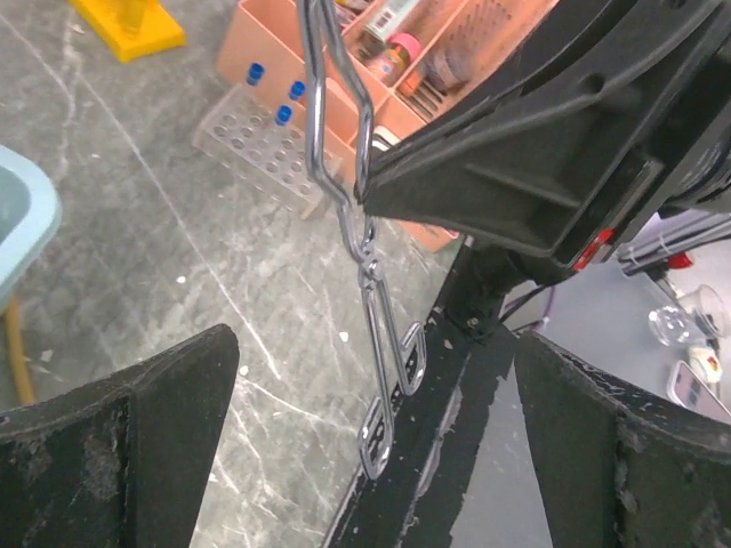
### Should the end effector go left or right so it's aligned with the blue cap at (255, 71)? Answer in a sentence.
I'm going with left.

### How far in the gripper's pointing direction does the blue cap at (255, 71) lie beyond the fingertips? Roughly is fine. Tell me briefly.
35 cm or so.

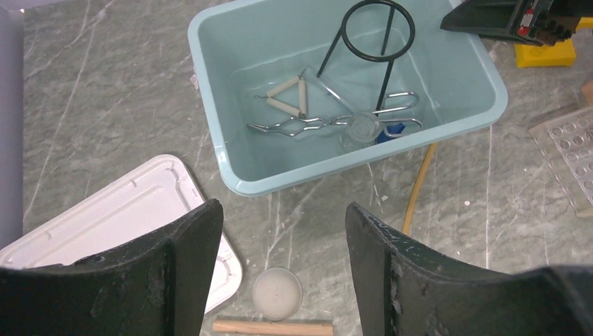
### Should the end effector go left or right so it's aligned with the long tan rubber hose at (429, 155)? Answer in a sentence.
I'm going with right.

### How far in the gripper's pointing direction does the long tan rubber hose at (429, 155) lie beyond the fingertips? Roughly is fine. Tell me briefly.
21 cm or so.

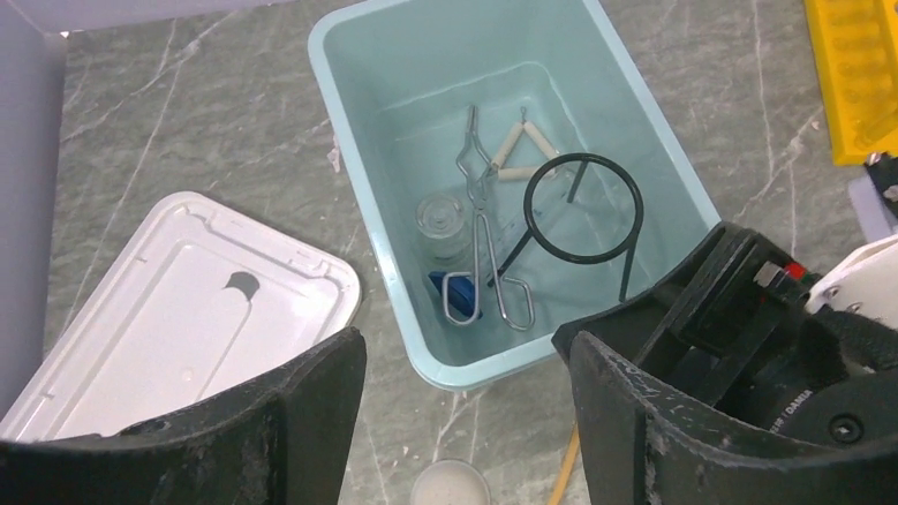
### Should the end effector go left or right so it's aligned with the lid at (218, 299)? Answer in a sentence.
I'm going with left.

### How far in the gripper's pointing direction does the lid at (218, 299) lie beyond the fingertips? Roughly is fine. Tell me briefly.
19 cm or so.

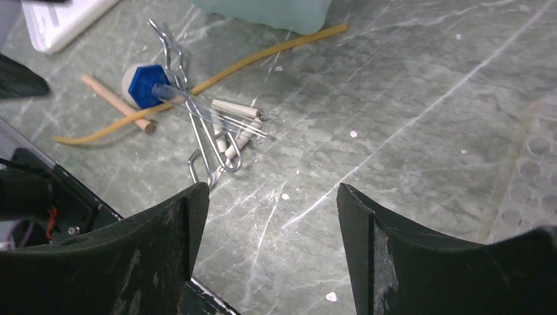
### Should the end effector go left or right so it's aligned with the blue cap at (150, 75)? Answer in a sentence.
I'm going with left.

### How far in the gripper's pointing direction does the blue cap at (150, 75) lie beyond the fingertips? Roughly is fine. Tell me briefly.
20 cm or so.

